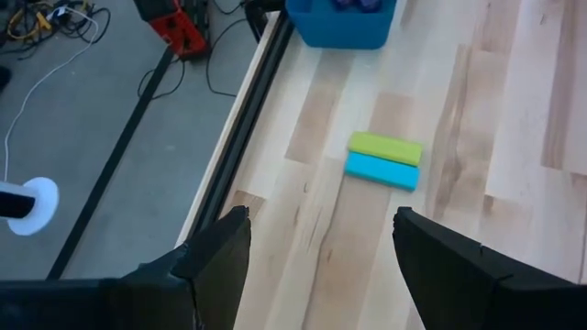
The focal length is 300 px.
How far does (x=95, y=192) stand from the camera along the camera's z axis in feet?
4.79

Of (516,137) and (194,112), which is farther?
(194,112)

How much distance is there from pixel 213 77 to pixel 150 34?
22.29 inches

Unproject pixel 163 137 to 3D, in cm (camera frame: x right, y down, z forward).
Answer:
(-65.5, -14.8, 146.4)

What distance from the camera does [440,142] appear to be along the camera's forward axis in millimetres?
327

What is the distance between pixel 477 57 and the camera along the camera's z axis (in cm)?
34.7

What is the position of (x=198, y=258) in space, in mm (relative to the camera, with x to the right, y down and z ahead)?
(-22, 21, 68)

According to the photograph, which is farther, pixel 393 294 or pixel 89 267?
pixel 89 267

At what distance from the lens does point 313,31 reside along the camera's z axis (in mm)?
368

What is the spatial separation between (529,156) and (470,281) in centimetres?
31.3

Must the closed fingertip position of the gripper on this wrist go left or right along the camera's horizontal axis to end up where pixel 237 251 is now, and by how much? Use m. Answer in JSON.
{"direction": "left", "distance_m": 0.027}

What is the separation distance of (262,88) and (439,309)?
348 millimetres

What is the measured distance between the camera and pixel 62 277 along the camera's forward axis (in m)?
1.36

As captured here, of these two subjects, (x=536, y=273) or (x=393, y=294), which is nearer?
(x=536, y=273)

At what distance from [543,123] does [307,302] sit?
0.31 m

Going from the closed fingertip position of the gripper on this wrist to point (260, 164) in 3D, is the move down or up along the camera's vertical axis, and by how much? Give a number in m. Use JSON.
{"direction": "up", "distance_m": 0.023}

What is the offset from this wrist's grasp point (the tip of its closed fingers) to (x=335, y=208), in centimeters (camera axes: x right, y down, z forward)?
(3.3, 2.6, 22.2)

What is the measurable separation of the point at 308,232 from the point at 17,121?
2214mm

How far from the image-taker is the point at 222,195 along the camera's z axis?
35.9 cm

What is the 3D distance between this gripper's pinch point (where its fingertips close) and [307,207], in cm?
23.1

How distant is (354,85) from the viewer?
372mm

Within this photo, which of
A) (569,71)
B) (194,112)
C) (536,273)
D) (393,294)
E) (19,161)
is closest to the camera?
(536,273)

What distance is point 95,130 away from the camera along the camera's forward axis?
158.5 cm

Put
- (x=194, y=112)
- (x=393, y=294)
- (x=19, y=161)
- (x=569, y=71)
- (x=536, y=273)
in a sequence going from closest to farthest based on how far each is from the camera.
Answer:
(x=536, y=273), (x=393, y=294), (x=569, y=71), (x=194, y=112), (x=19, y=161)

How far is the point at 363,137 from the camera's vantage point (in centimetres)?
33.4

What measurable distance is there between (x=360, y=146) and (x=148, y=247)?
127.2cm

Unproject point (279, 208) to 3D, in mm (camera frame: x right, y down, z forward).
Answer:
(-20, 47, 346)
